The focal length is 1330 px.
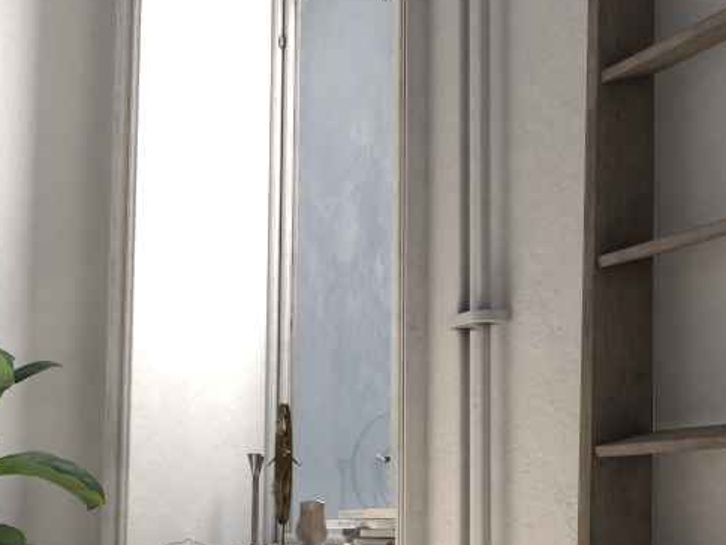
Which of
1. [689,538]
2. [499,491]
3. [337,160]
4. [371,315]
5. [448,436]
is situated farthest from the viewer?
[337,160]

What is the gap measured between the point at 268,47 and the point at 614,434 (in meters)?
2.98

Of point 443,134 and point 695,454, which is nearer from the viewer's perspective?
point 695,454

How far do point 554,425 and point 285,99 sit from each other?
261 centimetres

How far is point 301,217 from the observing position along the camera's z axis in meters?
4.30

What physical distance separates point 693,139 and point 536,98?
406 millimetres

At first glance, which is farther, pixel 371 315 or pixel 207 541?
pixel 207 541

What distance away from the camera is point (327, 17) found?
4.27 metres

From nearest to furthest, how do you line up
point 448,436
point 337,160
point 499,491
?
1. point 499,491
2. point 448,436
3. point 337,160

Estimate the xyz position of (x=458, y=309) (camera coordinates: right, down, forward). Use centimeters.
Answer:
(16, 6, 226)

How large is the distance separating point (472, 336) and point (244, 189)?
2221mm

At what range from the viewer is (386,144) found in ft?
12.5

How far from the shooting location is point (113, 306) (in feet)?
13.9

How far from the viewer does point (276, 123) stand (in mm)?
4463

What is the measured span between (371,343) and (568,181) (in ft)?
5.71

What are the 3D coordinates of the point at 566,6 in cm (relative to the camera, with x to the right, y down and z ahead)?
(32, -41, 214)

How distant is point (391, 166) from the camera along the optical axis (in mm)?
3763

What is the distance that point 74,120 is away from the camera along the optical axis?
15.0 ft

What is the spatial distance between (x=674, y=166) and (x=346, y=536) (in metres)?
1.70

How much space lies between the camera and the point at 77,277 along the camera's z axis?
4.47 metres

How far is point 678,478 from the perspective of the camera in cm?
178

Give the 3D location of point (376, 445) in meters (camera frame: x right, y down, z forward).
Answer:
(0.04, 0.48, 3.68)

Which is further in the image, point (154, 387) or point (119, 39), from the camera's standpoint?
point (119, 39)
